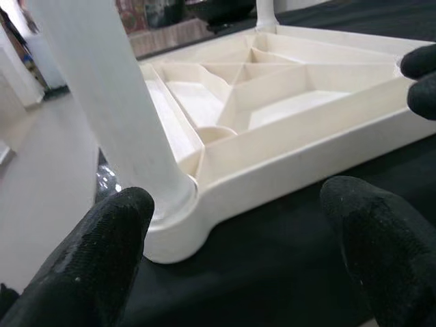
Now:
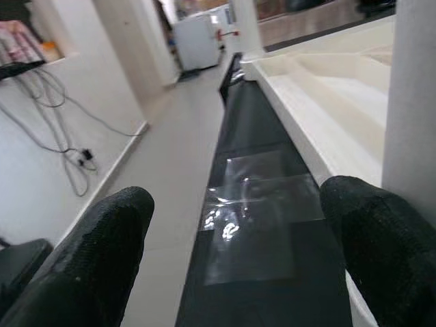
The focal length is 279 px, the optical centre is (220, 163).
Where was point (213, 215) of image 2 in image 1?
hidden
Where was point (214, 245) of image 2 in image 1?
hidden
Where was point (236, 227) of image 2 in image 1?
hidden
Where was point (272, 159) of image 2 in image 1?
hidden
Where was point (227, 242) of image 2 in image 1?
hidden
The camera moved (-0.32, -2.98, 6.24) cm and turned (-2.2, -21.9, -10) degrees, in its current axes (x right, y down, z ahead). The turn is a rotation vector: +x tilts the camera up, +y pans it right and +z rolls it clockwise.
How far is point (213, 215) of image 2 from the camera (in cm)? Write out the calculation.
In image 1: hidden, so can't triangulate
Estimated depth ~ 25.3 cm
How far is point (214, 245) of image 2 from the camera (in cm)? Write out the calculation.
In image 1: hidden, so can't triangulate
Estimated depth ~ 21.9 cm
